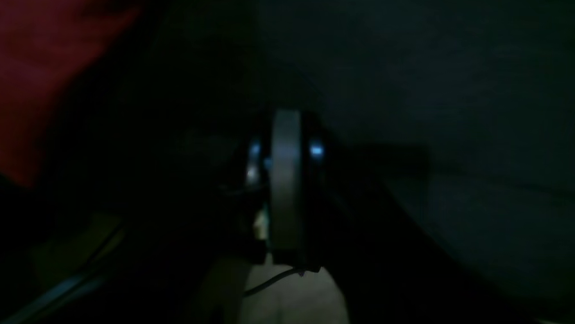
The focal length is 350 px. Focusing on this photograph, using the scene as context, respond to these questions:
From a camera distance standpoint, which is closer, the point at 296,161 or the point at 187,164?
the point at 296,161

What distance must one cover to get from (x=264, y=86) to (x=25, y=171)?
147 millimetres

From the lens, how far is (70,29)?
162 mm

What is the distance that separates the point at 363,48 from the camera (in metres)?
0.139

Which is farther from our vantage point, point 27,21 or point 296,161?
point 27,21

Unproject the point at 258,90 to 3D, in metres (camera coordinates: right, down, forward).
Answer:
(-0.012, -0.031, 0.156)

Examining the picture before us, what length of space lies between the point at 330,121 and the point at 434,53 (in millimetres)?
48

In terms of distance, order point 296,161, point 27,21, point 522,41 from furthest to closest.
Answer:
point 27,21 > point 522,41 > point 296,161

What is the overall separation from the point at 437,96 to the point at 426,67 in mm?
12

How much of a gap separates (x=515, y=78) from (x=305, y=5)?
0.084 metres

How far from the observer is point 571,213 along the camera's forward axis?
0.439ft

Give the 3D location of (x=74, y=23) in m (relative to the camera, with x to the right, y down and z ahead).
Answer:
(-0.096, -0.062, 0.160)

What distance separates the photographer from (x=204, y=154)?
17.2 cm

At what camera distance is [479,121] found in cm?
13.4

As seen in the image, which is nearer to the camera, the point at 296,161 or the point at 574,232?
the point at 296,161

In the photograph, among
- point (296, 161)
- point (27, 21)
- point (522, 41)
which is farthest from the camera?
point (27, 21)

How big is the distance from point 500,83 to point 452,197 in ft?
0.156

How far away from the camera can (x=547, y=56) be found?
12.2 centimetres

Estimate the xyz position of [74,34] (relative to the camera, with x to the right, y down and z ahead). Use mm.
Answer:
(-97, -58, 162)

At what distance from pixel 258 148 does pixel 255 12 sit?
8.4cm

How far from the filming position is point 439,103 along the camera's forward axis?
137mm

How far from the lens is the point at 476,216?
144 millimetres

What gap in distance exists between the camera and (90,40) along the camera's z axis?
163mm
